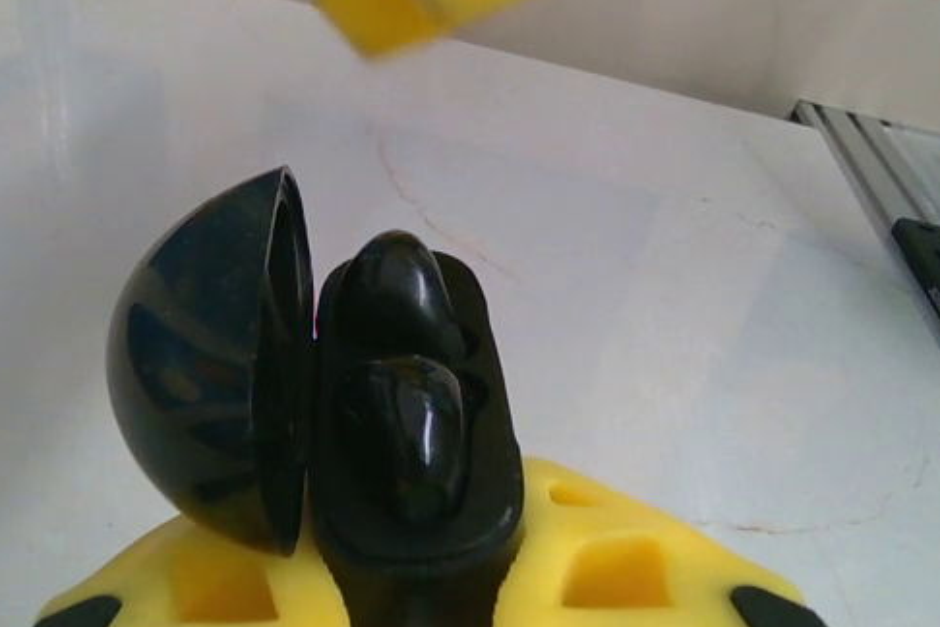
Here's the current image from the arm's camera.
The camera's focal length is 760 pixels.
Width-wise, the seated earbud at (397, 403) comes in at 13 millimetres.
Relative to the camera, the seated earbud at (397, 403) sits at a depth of 75 millimetres.
